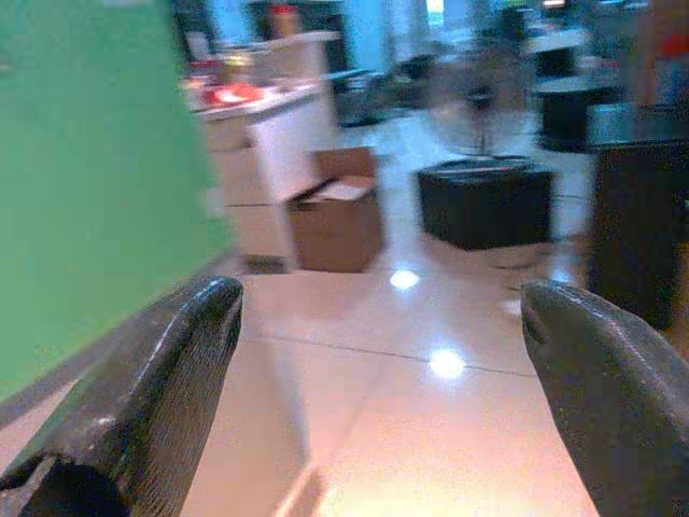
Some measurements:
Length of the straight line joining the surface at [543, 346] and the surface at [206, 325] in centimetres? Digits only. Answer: 7
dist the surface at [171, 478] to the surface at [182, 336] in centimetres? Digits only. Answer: 2
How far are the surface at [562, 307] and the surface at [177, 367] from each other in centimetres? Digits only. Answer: 7
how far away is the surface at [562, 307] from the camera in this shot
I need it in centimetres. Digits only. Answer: 8
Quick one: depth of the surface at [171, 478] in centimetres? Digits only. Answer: 7
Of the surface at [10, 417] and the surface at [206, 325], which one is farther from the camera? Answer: surface at [10, 417]
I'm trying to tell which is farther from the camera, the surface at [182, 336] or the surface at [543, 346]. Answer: surface at [543, 346]
